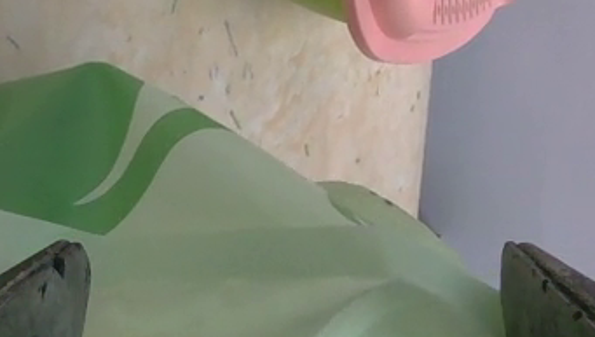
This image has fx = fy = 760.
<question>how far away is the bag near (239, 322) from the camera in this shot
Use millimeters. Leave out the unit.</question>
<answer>151</answer>
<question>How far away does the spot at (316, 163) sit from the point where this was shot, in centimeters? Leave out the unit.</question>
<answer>55.2</answer>
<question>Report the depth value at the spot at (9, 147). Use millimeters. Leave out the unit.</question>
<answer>201</answer>
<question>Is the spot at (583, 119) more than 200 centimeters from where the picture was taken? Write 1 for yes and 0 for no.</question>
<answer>0</answer>
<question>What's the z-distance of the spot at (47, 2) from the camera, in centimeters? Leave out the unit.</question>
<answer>29.0</answer>
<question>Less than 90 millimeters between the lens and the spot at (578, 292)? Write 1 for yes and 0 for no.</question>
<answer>0</answer>
